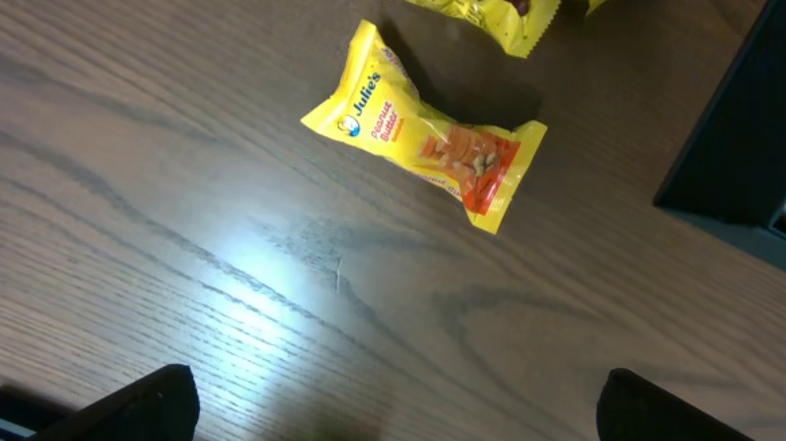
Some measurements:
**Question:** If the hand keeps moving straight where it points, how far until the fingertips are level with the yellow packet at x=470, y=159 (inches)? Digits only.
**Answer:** 5.8

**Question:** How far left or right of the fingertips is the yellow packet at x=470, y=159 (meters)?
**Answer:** right: 0.039

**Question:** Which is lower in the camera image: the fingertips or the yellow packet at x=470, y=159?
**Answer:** the fingertips

